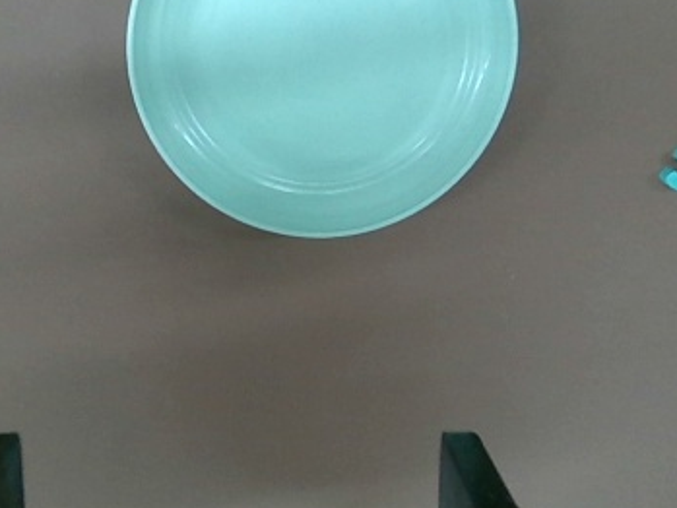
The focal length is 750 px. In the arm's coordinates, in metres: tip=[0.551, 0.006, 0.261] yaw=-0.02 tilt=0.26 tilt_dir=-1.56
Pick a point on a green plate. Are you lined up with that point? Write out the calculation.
Green plate: pixel (322, 33)
Where the gripper would land: (254, 120)
Error right in the image ≈ 0.037 m
Error up in the image ≈ 0.045 m
Image right, in the arm's axes = (cos(yaw), sin(yaw)) = (cos(-0.02), sin(-0.02)) = (1.000, -0.020)
Image up, in the arm's axes = (-sin(yaw), cos(yaw)) = (0.020, 1.000)
Move = error right × image right + error up × image up = 0.037 × (1.000, -0.020) + 0.045 × (0.020, 1.000) = (0.038, 0.044) m
New position = tip + move = (0.551, 0.006) + (0.038, 0.044) = (0.589, 0.050) m
Distance to move = √(0.038² + 0.044²) = 0.058 m
Lined up (within 0.02 m)? 0.058 ≥ 0.02, so no
